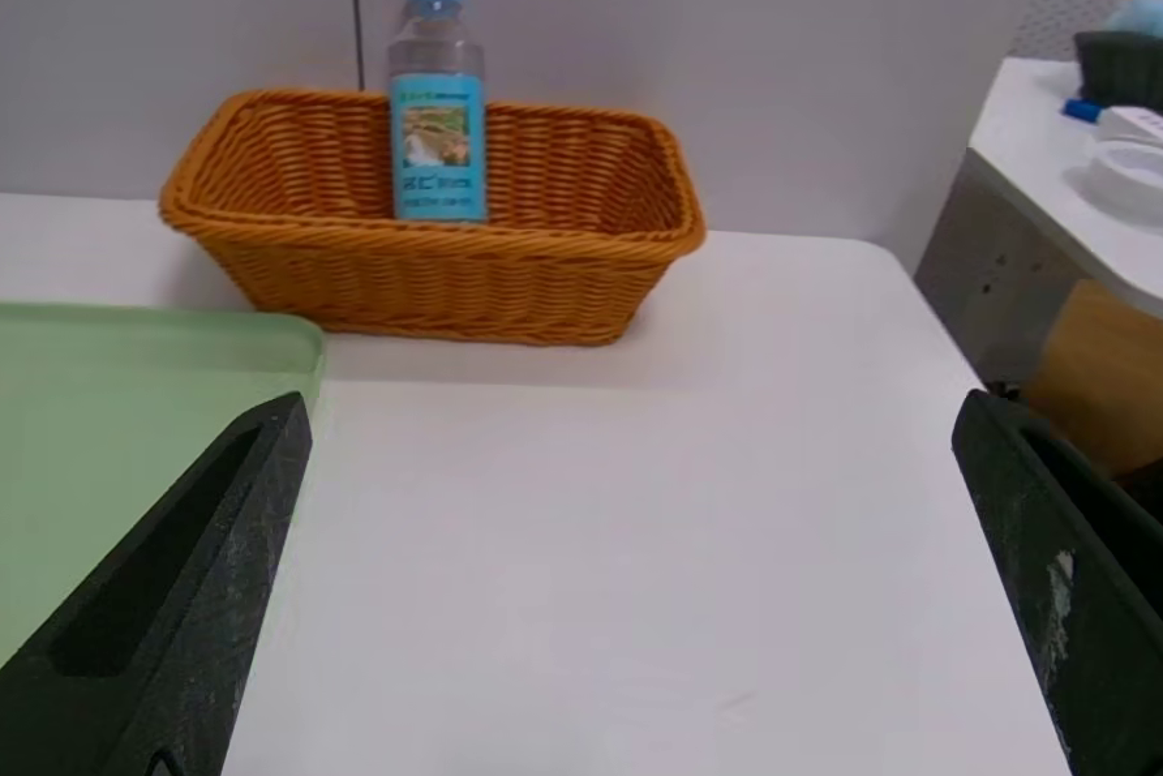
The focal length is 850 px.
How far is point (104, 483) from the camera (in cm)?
40.4
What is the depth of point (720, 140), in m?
0.611
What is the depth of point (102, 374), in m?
0.462
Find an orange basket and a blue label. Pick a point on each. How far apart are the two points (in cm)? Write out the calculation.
Orange basket: at (540, 278), depth ≈ 46.9 cm
Blue label: at (436, 99), depth ≈ 49.9 cm
Difference in the image plane ≈ 12.9 cm
Depth difference = 49.9 − 46.9 = 3.0 cm
Total distance = √(difference in the image plane² + depth difference²) = √(12.9² + 3.0²) = 13.2 cm
